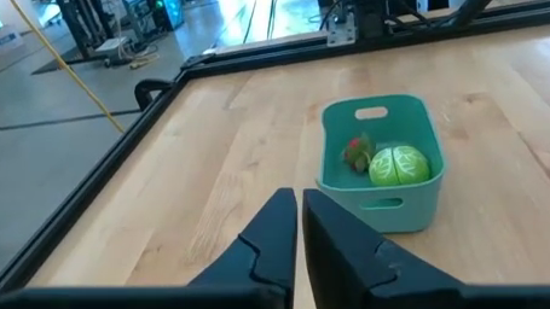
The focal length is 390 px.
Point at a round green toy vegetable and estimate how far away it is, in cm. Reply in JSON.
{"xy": [400, 163], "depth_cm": 34.4}
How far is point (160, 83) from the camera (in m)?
0.720
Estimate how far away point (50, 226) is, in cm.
43.1
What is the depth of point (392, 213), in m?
0.305
